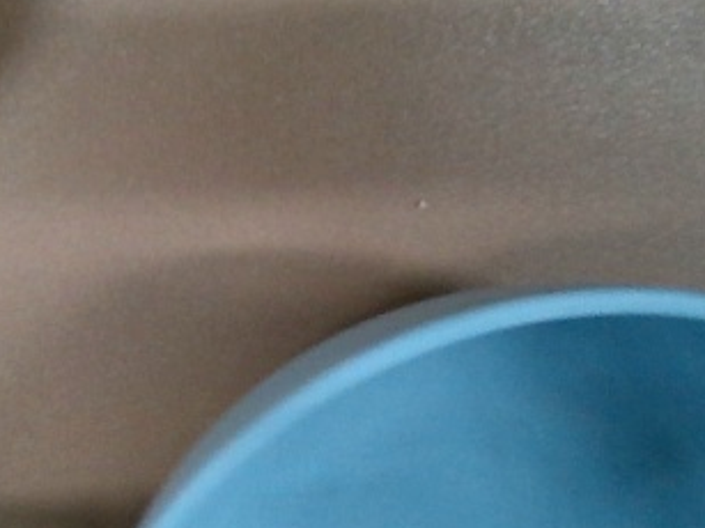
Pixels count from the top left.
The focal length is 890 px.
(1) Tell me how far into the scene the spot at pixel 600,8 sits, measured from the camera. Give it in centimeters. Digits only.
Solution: 16.2
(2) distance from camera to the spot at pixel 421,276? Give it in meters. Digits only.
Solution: 0.166
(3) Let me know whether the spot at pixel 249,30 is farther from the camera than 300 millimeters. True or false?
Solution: False.
